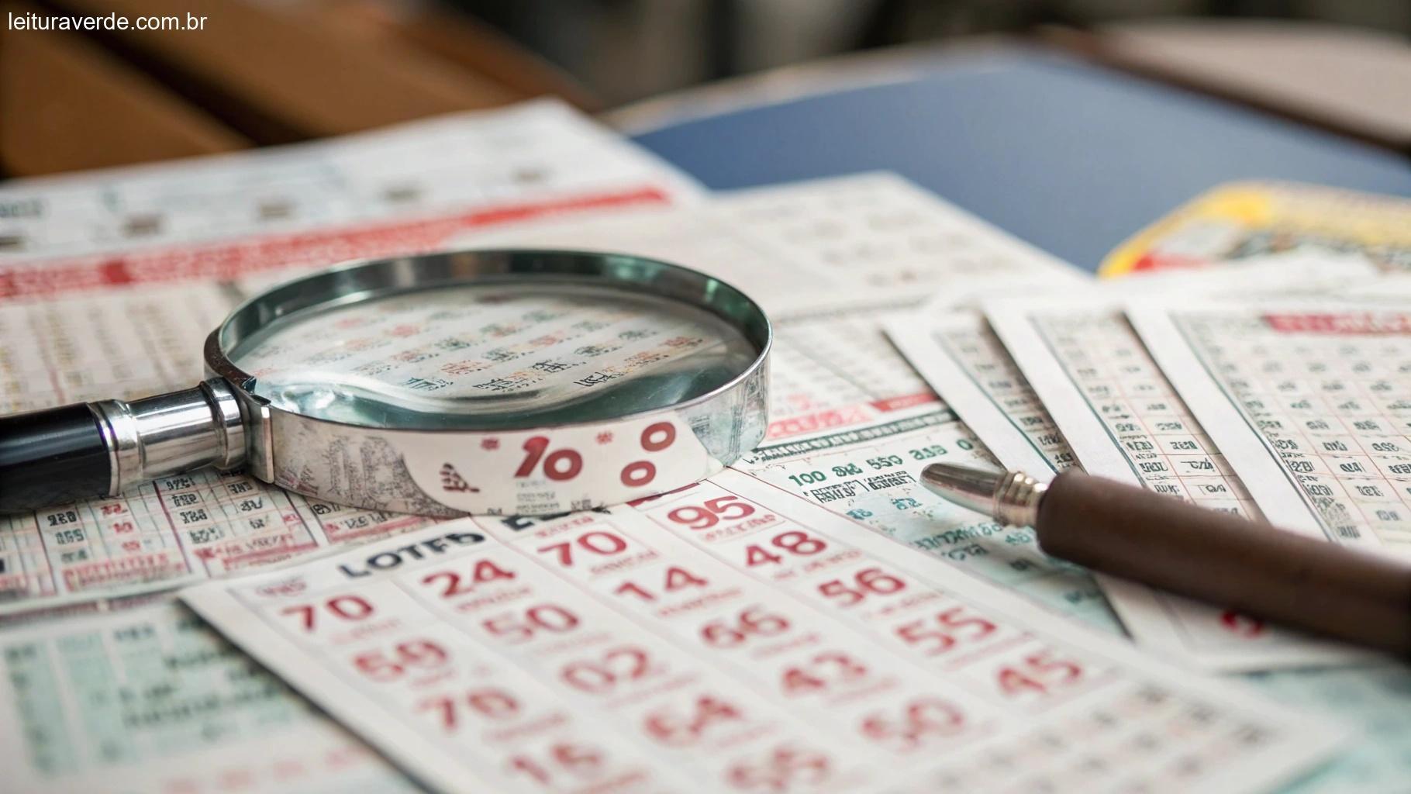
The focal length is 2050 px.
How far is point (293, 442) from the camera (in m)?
0.274
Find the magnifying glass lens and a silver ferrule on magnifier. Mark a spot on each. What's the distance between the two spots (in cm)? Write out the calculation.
Magnifying glass lens: pixel (490, 358), depth ≈ 29.2 cm
Silver ferrule on magnifier: pixel (171, 433), depth ≈ 27.3 cm
Offset in the image plane ≈ 4.2 cm
Depth offset = 29.2 - 27.3 = 1.9 cm
Distance = √(offset in the image plane² + depth offset²) = √(4.2² + 1.9²) = 4.6 cm
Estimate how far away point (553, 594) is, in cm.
25.5
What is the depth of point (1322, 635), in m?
0.246
